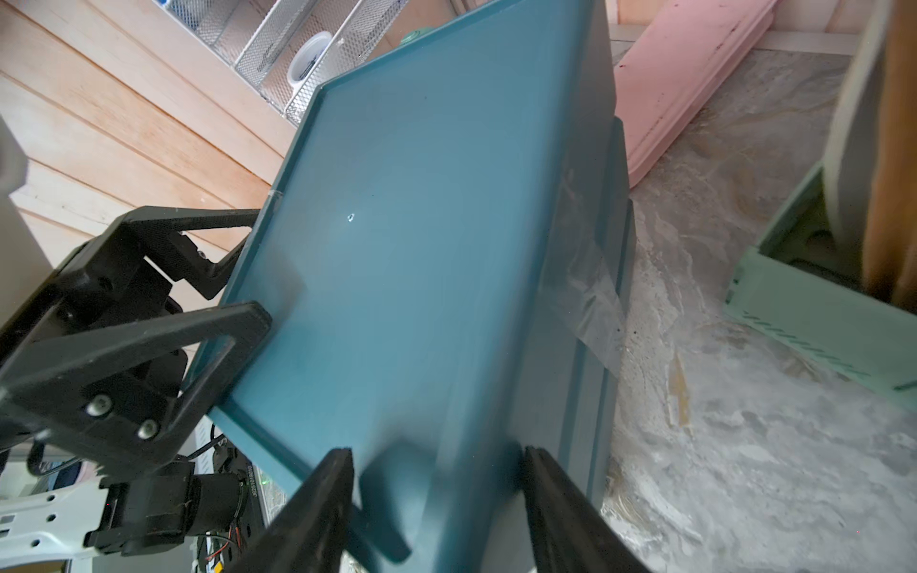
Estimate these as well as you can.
Tell me whether the jaws would still fall short of the flat pink box at 684,74 once pushed 0.22 meters along their axis. Answer yes or no.
Answer: yes
camera image wise should i go up or down to be aiming at the flat pink box at 684,74
Reply in plain English.
Answer: Up in the wrist-cam view.
Right or left: which way to slide the gripper toward the flat pink box at 684,74? Reply in plain English.
Answer: I'd say right.
